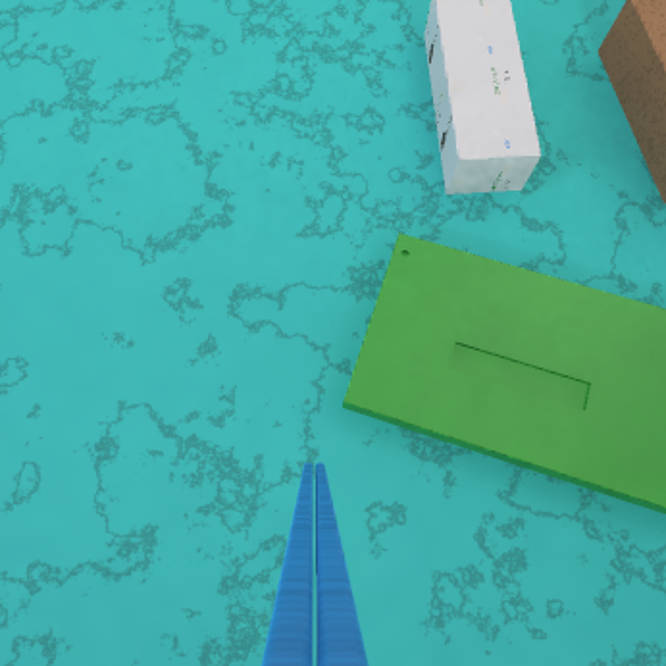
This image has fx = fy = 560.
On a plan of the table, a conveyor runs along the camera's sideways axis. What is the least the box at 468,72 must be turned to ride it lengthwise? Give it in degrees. 87
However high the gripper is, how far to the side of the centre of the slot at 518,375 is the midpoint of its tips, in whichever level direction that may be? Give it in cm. 13.6
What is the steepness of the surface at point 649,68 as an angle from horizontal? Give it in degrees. 90
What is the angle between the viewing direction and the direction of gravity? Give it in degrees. 19
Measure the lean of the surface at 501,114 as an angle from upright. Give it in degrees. 90
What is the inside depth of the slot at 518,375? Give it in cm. 0.3
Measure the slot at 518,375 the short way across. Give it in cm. 1.7
